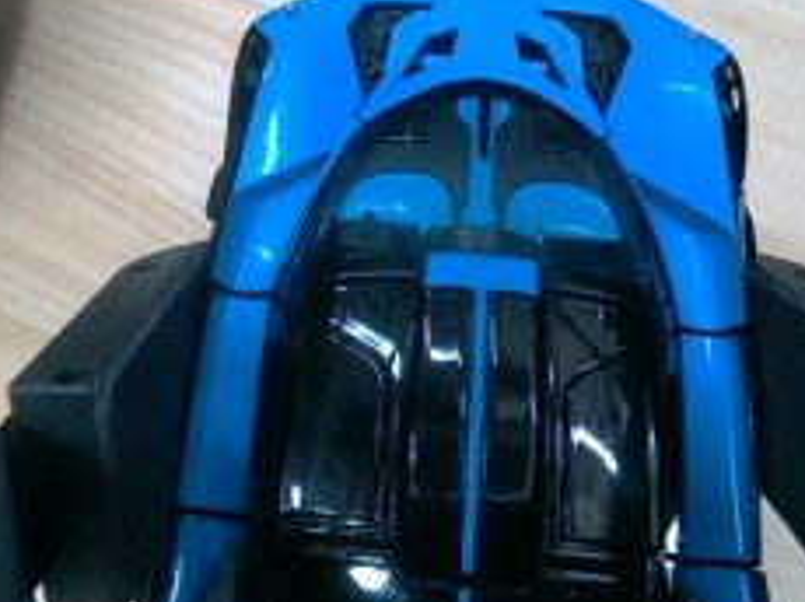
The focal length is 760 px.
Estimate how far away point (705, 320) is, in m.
0.083
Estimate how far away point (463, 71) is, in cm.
9.1
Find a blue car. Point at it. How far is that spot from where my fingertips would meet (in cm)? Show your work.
Where the fingertips would meet: pixel (446, 320), depth ≈ 11.2 cm
Blue car: pixel (467, 498), depth ≈ 7.6 cm
Ahead = object depth - fingertip depth = 7.6 - 11.2 = -3.6 cm
Right of the fingertips ≈ -0.1 cm
Down from the fingertips ≈ 1.5 cm
Straight-line distance = √(ahead² + right² + down²) = √((-3.6)² + (-0.1)² + 1.5²) = 3.9 cm
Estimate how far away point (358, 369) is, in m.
0.083
